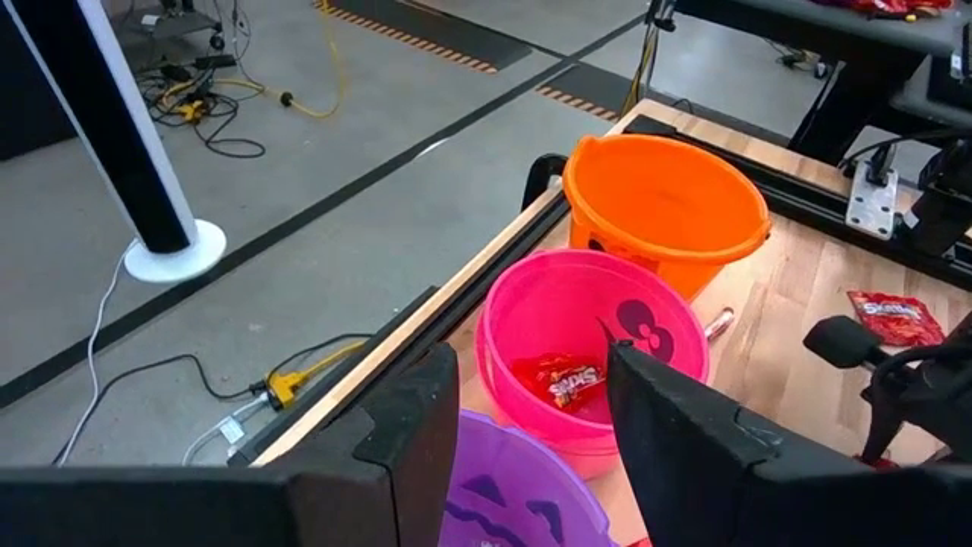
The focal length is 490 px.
In the plane perpendicular to the gripper's axis, the tool must move to align with the red packet at column 567, row 385 by 50 mm to the right and 158 mm down.
Along where the gripper points, the separation between its tips and the red packet at column 567, row 385 is 242 mm.
